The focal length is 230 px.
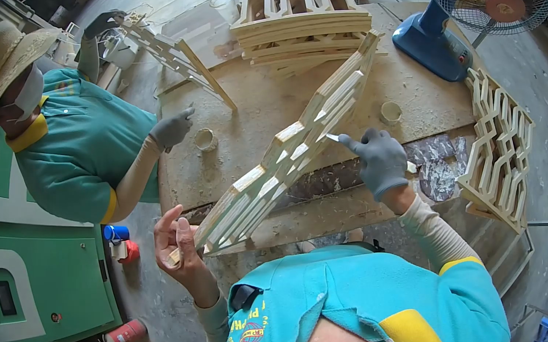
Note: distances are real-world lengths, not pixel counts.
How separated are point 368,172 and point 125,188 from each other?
0.576 meters

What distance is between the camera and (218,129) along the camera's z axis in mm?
671

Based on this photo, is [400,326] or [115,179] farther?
[115,179]

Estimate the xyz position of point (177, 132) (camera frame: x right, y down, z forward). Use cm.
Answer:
(-26.1, -10.7, 56.4)

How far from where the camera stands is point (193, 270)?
0.830 ft

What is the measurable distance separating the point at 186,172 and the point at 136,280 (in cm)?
156.8

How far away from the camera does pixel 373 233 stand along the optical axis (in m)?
1.248

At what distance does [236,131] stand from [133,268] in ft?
5.367

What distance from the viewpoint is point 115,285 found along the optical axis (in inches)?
59.66

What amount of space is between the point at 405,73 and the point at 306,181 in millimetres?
460

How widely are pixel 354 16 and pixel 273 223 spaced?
55.9 centimetres

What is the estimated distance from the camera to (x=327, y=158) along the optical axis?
575 mm

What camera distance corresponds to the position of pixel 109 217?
47.3cm

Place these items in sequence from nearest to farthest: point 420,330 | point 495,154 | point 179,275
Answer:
point 420,330 → point 179,275 → point 495,154

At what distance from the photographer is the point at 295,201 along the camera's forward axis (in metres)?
0.571

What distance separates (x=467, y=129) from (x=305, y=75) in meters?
0.530

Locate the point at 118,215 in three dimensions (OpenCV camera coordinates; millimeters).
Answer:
(-432, 116, 505)

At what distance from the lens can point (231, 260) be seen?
1.425 m

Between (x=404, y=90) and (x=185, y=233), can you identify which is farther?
(x=404, y=90)

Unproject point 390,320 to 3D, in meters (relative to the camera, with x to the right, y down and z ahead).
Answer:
(0.096, 0.126, 0.140)

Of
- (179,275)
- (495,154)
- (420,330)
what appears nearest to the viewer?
(420,330)

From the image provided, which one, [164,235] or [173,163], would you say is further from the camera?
[173,163]

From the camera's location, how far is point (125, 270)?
1.493 meters
